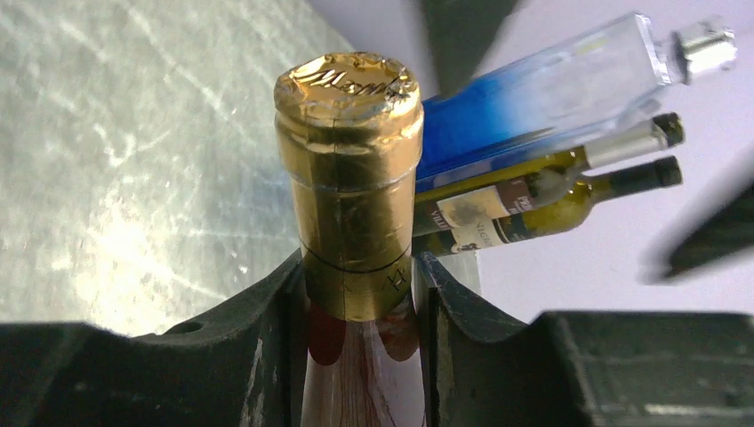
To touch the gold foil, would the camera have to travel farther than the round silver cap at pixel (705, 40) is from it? no
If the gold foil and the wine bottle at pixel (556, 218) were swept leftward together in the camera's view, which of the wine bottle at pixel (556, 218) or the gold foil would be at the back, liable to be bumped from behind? the wine bottle
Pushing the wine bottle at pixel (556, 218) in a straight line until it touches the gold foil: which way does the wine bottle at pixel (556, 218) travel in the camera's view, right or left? left
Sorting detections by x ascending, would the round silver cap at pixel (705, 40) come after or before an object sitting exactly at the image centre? after
